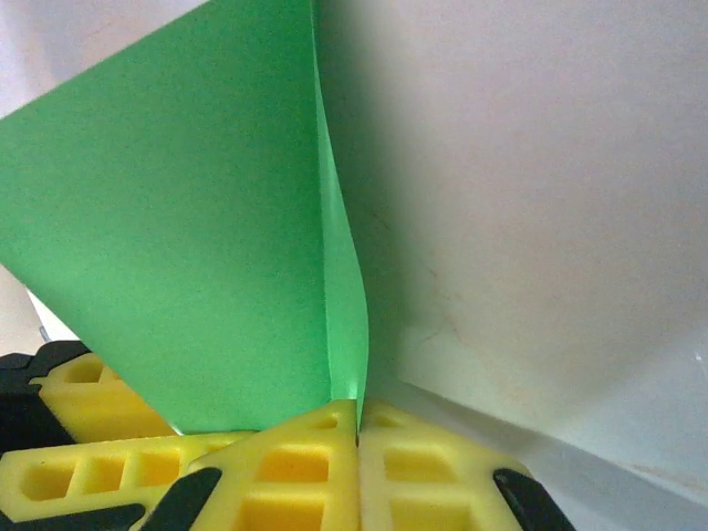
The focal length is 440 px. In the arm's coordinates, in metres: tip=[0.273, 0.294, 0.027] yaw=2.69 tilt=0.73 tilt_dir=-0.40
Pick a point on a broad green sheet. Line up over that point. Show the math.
Broad green sheet: pixel (173, 212)
Where the gripper would land: (399, 384)
Gap right in the image: about -0.035 m
Gap up in the image: about 0.043 m
Image right, in the arm's axes = (cos(yaw), sin(yaw)) = (cos(2.69), sin(2.69)) = (-0.900, 0.436)
Image up, in the arm's axes = (-sin(yaw), cos(yaw)) = (-0.436, -0.900)
Move = gap right * image right + gap up * image up = -0.035 * (-0.900, 0.436) + 0.043 * (-0.436, -0.900) = (0.013, -0.054) m
Goal = tip + move = (0.273, 0.294) + (0.013, -0.054) = (0.286, 0.240) m
Distance to move = sqrt(0.013^2 + (-0.054)^2) = 0.056 m
Already lined up (within 0.02 m)? 0.056 >= 0.02, so no
